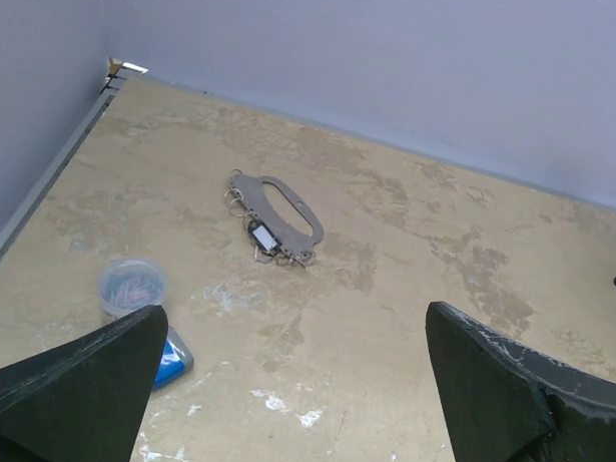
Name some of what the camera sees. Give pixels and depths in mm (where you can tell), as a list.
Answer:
- keys (263, 238): 511 mm
- keyring (309, 231)

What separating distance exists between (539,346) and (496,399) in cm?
51.7

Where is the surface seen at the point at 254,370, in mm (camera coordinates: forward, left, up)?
(418, 52, -136)

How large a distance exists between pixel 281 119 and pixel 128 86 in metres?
0.23

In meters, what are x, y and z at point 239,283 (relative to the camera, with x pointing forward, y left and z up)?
(0.476, 0.075, -0.058)

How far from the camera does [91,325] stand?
0.41m

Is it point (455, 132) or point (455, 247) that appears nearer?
point (455, 247)

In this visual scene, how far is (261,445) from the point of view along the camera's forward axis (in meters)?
0.38

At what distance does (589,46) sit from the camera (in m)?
0.60

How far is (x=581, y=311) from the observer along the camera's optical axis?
58.5cm

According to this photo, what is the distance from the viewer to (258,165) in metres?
0.60

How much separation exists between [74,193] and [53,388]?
47.0 centimetres

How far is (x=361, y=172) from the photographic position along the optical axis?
0.65m

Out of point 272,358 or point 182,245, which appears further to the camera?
point 182,245

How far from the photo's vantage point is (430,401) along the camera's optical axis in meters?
0.44

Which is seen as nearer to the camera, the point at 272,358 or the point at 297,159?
the point at 272,358

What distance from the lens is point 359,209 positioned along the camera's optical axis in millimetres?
599

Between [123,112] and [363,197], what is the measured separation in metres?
0.35
